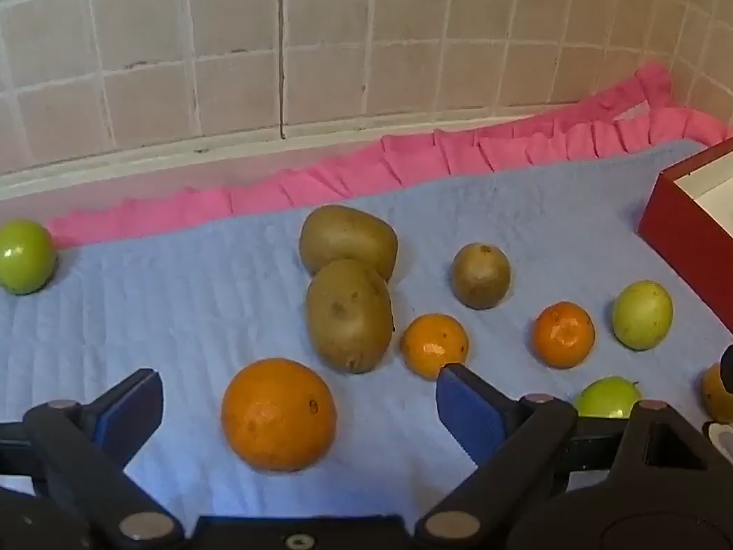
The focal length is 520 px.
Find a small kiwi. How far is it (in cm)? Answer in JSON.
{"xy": [481, 275], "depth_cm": 32.8}
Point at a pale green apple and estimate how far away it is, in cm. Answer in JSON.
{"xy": [642, 316], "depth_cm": 29.4}
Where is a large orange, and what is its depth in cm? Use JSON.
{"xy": [280, 415], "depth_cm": 23.3}
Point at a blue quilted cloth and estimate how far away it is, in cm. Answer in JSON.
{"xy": [171, 305], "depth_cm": 33.6}
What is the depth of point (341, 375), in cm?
29.9
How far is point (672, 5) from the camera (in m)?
0.468
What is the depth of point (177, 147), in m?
0.437
